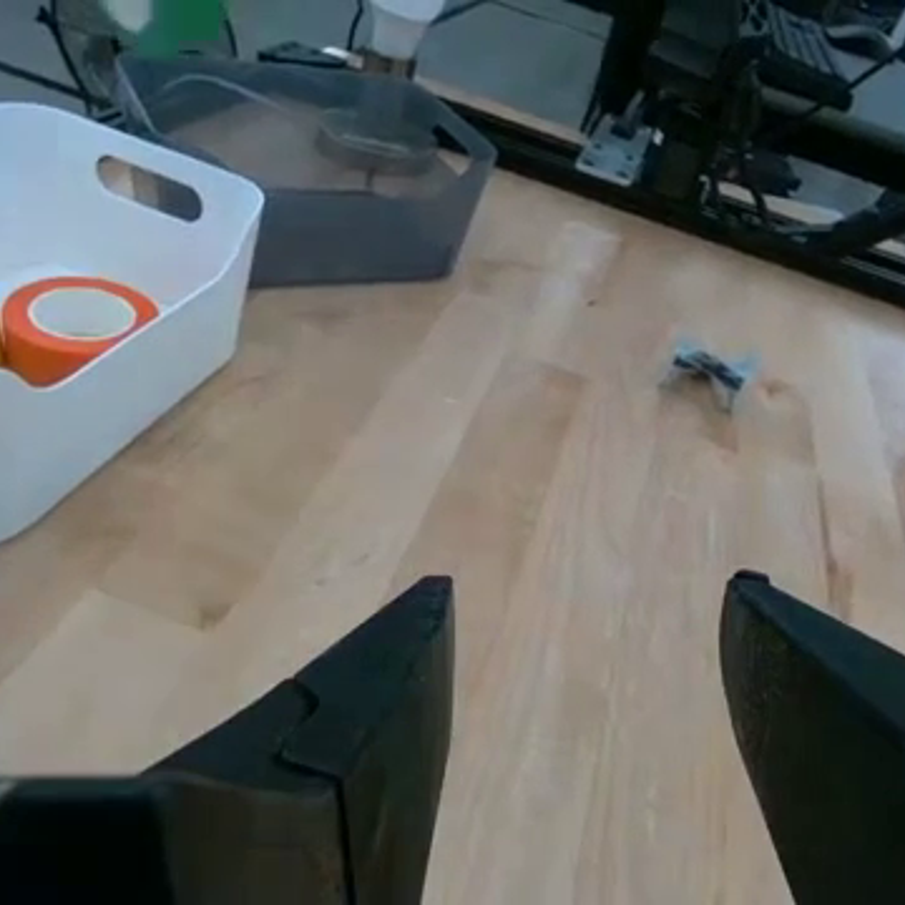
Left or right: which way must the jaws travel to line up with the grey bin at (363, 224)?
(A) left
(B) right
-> A
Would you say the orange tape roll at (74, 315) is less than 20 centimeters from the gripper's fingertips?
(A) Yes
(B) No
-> B
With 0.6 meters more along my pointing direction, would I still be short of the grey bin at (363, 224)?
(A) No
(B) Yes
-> A
